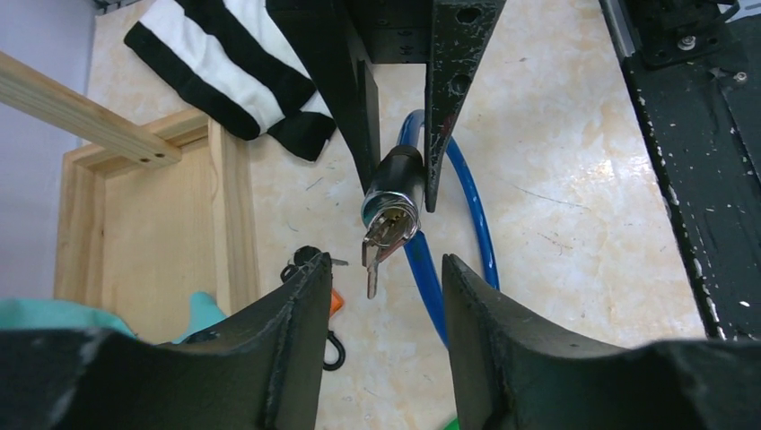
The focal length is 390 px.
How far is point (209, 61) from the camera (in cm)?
47.5
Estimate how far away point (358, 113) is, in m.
0.164
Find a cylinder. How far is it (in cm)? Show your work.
Position in the image: (395, 184)
Edges: (362, 217), (419, 226)
Apparent span = sqrt((419 - 362)**2 + (226 - 217)**2) = 58 px
Real span ~ 2.3 cm
Distance from the camera = focal length * real span / apparent span = 390 * 2.3 / 58 = 15.5 cm
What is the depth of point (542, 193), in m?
0.368
